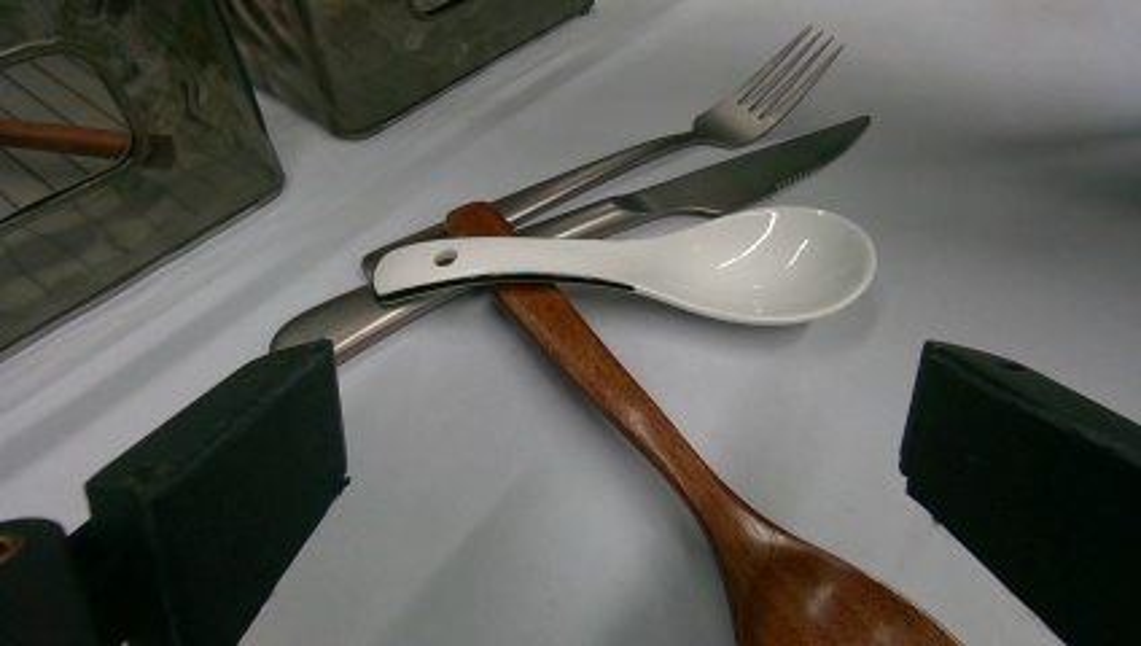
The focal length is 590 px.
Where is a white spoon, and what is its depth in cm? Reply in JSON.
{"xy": [770, 265], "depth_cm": 16.6}
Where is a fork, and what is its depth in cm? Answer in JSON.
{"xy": [749, 111], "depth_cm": 23.0}
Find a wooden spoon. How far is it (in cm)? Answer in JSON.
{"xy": [805, 598], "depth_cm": 10.8}
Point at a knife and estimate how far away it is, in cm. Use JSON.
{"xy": [719, 189], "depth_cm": 19.8}
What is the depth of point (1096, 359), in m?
0.169
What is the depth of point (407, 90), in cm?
20.9
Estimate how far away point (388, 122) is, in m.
0.211
